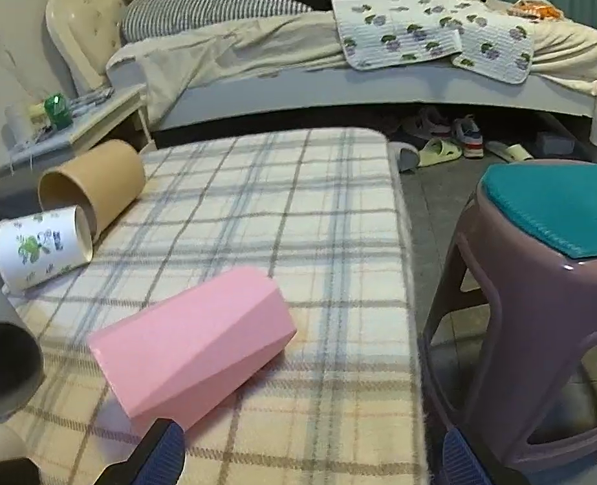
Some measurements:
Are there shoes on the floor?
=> Yes, under the bed
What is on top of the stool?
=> A teal cushion
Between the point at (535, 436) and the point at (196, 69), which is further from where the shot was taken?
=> point at (196, 69)
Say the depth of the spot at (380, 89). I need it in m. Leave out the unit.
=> 1.29
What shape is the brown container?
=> Cylindrical
